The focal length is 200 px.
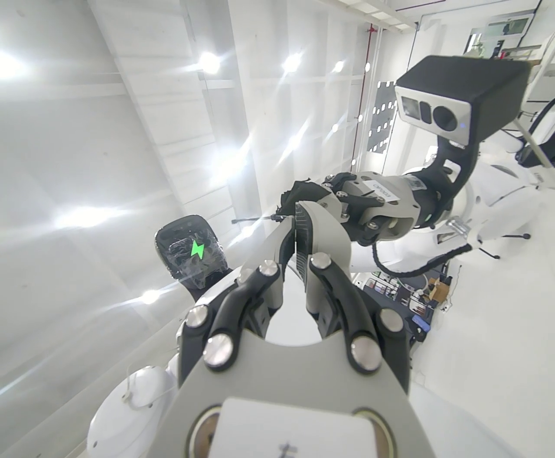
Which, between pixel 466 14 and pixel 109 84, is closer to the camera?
pixel 109 84

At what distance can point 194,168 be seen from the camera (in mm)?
4787

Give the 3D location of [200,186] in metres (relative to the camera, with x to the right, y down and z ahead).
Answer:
(-2.427, -0.713, 4.988)

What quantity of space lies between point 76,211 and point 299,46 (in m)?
6.566

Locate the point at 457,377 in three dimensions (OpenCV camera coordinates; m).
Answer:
(1.875, 1.872, 2.220)

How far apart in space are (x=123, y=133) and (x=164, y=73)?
58.12 inches

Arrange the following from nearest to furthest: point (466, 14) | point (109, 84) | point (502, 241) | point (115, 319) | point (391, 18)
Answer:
point (502, 241)
point (109, 84)
point (115, 319)
point (466, 14)
point (391, 18)

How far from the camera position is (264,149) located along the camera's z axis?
571.2 cm

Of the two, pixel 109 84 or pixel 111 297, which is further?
pixel 111 297

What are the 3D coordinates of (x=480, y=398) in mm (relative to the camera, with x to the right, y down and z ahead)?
(1643, 1626, 1693)

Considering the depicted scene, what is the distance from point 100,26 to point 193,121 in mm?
1857

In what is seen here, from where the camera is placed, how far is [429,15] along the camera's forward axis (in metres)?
6.326

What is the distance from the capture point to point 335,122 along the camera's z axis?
735.6 centimetres

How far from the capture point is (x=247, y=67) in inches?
187.88

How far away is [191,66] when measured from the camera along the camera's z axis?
4.226 metres

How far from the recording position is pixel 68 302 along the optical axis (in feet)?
12.106

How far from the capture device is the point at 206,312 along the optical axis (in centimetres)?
7.2

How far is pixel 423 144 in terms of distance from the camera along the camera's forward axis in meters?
6.893

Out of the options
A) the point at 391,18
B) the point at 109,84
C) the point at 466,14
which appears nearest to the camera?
the point at 109,84

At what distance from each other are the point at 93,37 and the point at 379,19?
7.962 m

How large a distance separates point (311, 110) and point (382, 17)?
3.932m

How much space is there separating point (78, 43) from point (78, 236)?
10.832ft

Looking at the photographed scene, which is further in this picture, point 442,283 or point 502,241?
point 442,283
